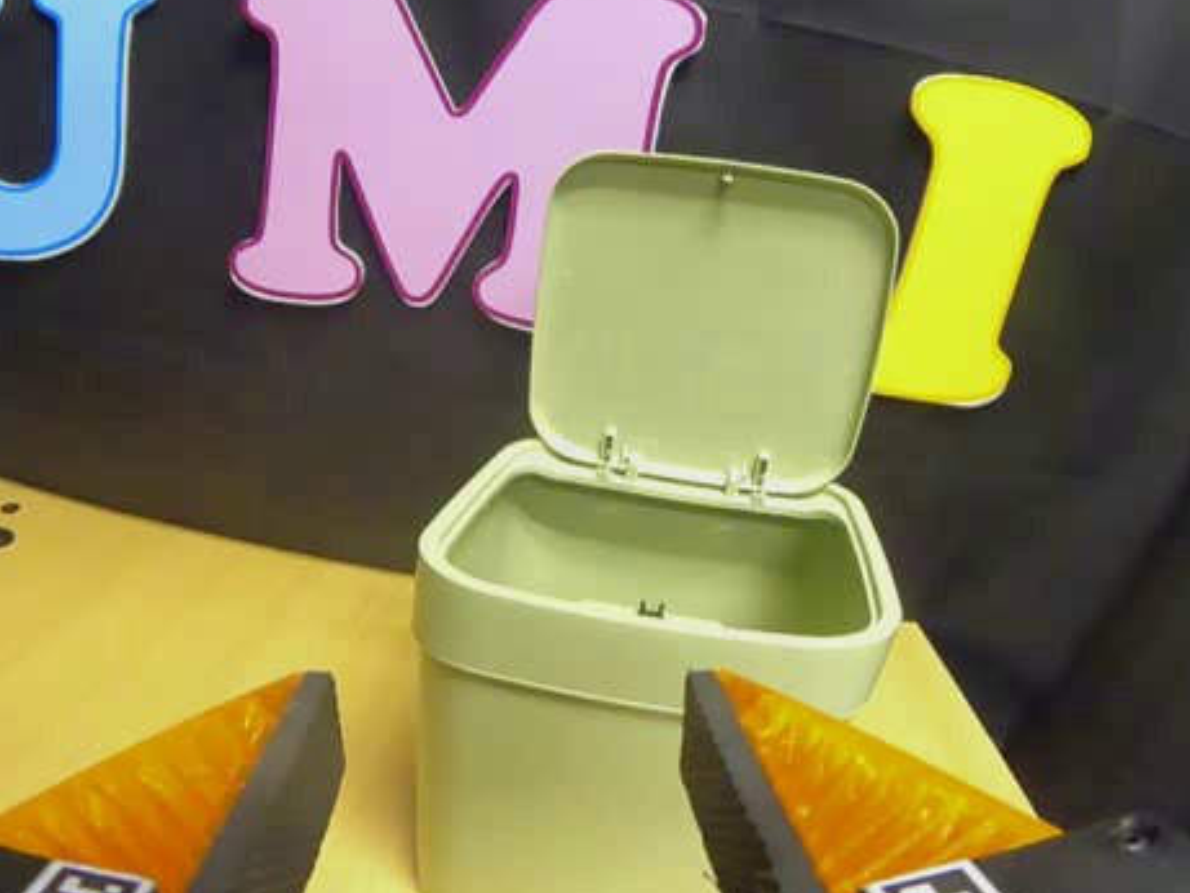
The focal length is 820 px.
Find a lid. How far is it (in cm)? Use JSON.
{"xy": [713, 261], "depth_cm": 44.5}
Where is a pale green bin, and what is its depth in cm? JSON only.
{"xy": [646, 551], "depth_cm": 50.2}
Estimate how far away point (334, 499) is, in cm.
76.1
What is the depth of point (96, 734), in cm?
48.0
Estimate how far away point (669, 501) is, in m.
0.479
